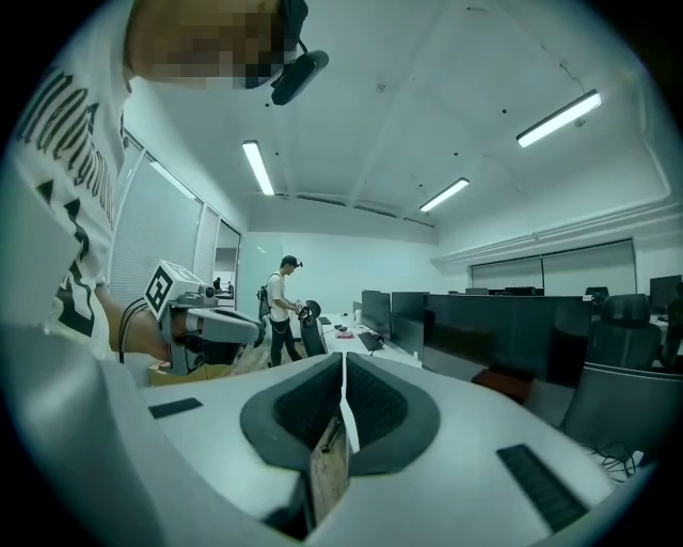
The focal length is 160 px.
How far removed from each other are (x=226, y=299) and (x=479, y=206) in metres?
6.027

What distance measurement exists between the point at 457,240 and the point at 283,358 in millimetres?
4850

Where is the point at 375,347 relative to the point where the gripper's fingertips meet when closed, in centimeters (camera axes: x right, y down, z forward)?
(27.4, 57.1, 114.9)

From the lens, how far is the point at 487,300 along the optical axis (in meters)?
0.409

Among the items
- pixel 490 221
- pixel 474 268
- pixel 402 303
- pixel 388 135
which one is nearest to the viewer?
pixel 402 303

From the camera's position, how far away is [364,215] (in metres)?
4.017

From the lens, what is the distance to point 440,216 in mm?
4235

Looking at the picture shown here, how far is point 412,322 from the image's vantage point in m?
1.088

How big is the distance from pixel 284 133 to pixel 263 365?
12.076ft

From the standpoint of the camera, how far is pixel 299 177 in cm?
323.3

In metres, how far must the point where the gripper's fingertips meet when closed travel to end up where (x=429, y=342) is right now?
0.734

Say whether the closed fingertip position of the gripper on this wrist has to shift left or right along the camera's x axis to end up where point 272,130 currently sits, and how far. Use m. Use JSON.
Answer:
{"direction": "left", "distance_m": 1.113}

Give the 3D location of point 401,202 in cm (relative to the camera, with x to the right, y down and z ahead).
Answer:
(154.0, -183.8, 389.0)

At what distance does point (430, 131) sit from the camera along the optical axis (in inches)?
69.96

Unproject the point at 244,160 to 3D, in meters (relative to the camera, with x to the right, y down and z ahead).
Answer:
(-1.861, -2.124, 2.421)

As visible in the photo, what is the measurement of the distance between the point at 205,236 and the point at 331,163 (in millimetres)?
2549

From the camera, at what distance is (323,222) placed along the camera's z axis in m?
3.761

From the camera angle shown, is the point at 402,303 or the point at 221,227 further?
the point at 221,227

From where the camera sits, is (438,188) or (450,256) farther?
(450,256)

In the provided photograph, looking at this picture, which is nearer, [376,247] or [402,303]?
[402,303]

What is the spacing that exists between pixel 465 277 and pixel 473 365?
4.180 meters

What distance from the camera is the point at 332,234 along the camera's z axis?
12.293 feet

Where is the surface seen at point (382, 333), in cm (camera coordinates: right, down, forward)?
(33.4, 51.7, 129.1)

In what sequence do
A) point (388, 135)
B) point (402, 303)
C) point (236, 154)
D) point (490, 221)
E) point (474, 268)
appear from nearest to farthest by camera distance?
1. point (402, 303)
2. point (388, 135)
3. point (236, 154)
4. point (490, 221)
5. point (474, 268)

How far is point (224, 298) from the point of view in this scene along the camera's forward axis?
9.567 ft

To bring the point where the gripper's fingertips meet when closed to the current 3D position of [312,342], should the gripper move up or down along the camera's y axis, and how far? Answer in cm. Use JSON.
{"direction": "down", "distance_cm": 43.8}

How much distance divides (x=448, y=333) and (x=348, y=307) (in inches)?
118.81
